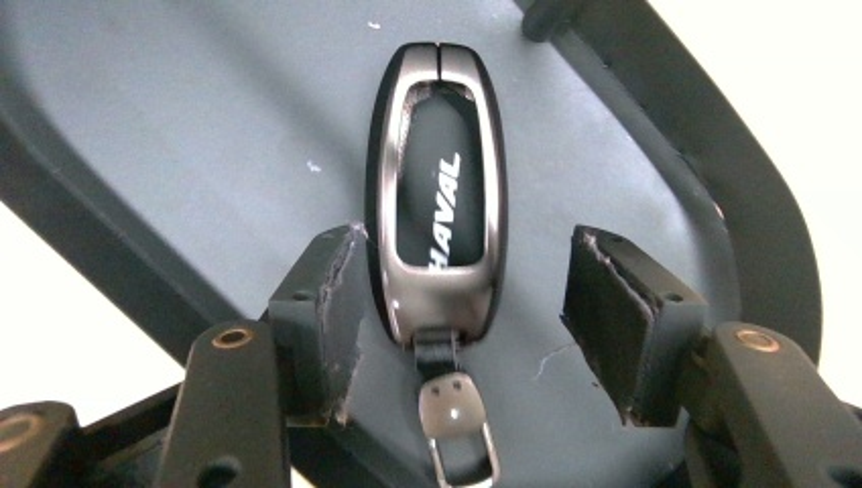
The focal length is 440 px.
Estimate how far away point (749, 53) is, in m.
0.163
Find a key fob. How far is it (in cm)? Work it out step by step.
Position in the image: (436, 177)
Opposite edges: (436, 45), (436, 326)
Size in pixels = 326 - 45 = 281 px
Physical size ≈ 8.3 cm
Depth = focal length × physical size / size in pixels = 440 × 8.3 / 281 = 13.0 cm
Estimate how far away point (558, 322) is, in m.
0.152
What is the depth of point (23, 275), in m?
0.131
